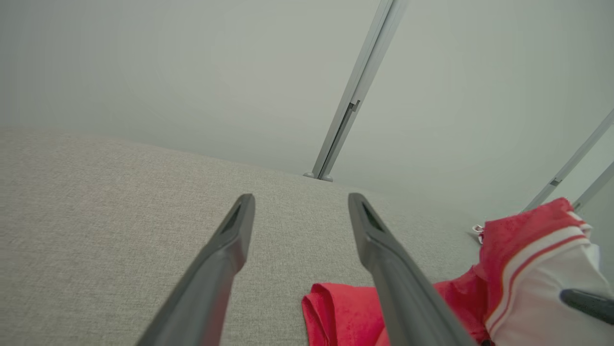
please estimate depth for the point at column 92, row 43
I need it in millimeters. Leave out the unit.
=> 503
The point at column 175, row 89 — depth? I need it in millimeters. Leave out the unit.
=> 592
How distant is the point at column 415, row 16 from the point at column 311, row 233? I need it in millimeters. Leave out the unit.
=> 660
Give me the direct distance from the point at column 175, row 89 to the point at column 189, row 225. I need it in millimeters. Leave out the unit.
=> 491
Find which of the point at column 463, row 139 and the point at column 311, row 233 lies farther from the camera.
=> point at column 463, row 139
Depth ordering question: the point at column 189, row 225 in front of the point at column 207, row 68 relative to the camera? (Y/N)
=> Y
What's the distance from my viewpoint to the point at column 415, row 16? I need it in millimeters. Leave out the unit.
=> 612
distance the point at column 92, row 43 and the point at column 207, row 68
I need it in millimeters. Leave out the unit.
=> 254
